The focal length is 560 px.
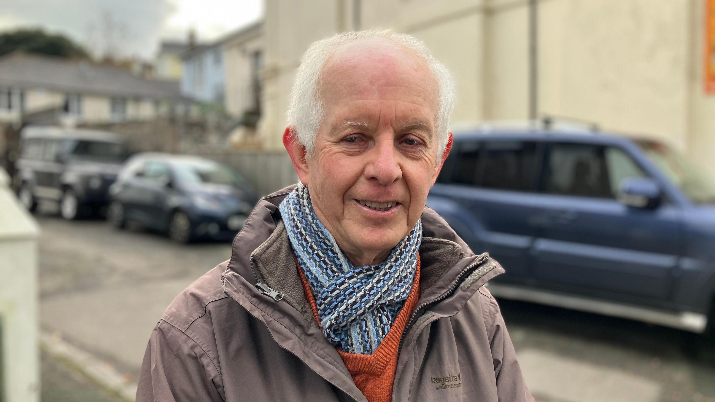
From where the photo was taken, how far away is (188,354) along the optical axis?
126cm

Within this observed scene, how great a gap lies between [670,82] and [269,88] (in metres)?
12.9

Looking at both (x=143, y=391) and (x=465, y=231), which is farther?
(x=465, y=231)

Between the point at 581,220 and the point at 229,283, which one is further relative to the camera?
the point at 581,220

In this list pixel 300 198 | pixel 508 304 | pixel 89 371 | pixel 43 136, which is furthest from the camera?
pixel 43 136

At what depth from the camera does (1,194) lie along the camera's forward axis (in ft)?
9.87

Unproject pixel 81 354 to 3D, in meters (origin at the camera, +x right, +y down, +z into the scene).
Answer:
(-2.37, 1.32, 4.77)

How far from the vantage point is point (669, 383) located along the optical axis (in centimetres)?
423

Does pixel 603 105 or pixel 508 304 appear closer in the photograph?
pixel 508 304

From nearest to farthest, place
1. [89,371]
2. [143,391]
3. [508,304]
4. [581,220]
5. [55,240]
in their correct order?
[143,391] < [89,371] < [581,220] < [508,304] < [55,240]

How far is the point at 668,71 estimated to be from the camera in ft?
27.2

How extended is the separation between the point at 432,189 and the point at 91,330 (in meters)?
3.81

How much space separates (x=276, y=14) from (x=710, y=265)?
52.8 ft

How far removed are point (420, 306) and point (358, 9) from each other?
1401cm

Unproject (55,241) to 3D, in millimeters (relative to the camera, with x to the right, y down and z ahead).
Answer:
(-5720, 773, 10523)

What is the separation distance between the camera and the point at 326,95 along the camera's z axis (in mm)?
1384

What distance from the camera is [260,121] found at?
21078mm

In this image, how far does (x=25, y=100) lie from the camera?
40.1 meters

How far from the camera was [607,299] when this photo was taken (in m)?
5.04

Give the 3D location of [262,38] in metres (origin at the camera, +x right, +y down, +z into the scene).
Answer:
(-5.52, -9.45, 32.44)

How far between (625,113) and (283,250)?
8789mm

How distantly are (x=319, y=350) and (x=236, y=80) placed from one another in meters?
36.0

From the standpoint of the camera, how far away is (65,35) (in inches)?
2259
